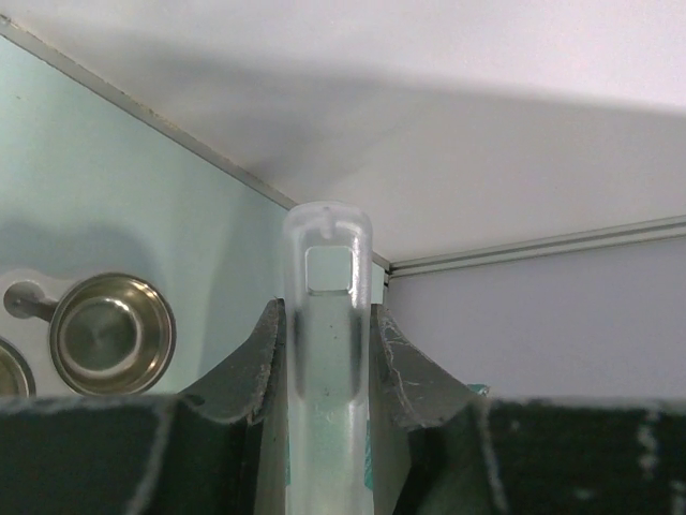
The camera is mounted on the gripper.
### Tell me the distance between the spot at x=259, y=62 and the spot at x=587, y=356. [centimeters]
70.4 centimeters

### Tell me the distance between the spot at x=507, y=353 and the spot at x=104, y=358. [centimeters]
69.1 centimeters

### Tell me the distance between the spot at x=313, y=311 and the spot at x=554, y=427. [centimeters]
11.3 centimeters

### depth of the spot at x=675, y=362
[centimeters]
71.7 centimeters

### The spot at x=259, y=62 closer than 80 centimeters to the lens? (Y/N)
Y

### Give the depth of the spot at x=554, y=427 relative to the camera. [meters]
0.033 meters

